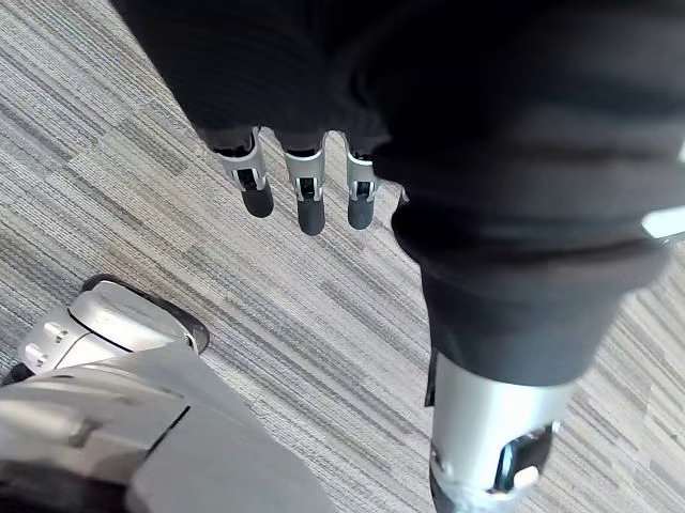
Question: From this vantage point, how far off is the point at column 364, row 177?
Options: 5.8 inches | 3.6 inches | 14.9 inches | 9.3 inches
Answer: 5.8 inches

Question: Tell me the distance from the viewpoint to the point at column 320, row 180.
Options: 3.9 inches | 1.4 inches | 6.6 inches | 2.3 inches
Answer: 6.6 inches

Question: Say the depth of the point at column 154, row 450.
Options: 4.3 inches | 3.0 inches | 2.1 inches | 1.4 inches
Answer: 4.3 inches

